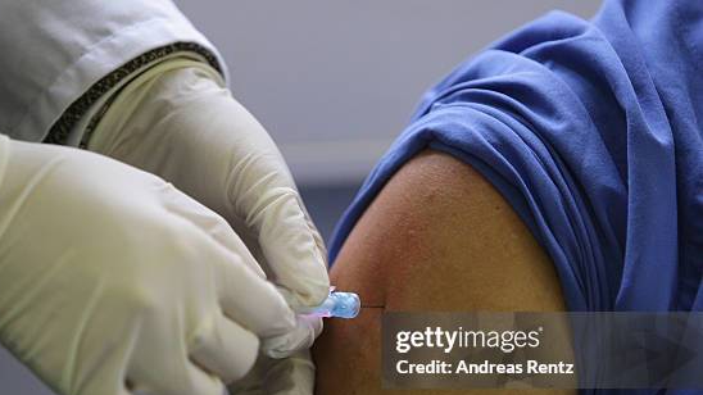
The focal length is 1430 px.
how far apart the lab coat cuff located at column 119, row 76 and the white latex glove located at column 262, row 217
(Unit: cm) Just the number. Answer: 11.0
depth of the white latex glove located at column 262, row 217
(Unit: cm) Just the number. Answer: 66.1
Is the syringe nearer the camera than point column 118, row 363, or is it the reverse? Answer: point column 118, row 363
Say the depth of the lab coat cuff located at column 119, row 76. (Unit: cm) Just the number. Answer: 70.5
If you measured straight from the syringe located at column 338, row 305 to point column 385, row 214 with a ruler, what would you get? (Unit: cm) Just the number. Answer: 5.1
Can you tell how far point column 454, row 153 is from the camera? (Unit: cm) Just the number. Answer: 63.9
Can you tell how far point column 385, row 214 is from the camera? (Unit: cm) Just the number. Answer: 65.5
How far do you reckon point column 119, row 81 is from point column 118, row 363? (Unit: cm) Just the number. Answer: 20.5
